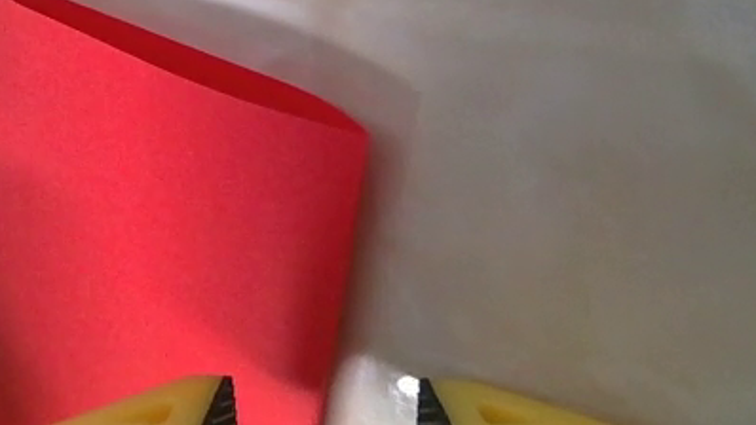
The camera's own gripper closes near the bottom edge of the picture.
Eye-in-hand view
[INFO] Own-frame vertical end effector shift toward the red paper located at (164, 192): up
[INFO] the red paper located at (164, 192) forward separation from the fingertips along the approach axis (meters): 0.033
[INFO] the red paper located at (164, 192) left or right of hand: left
